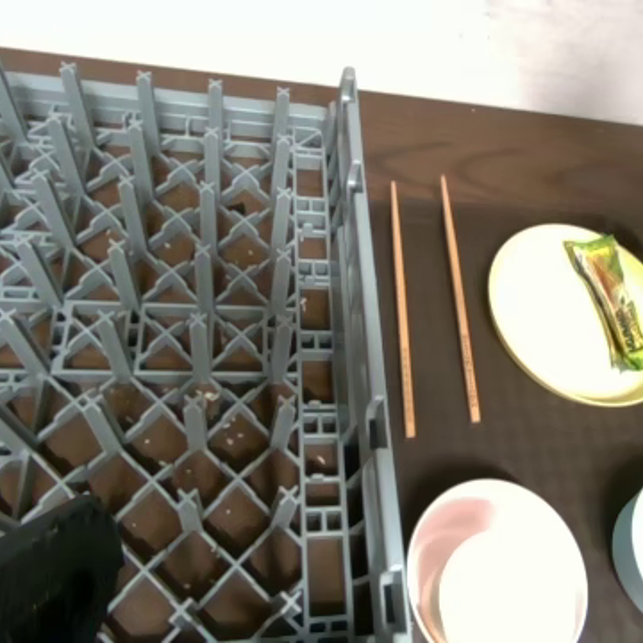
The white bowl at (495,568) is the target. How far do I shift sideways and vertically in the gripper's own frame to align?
right: 3.2 inches, down: 10.1 inches
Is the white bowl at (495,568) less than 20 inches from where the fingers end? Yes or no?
yes
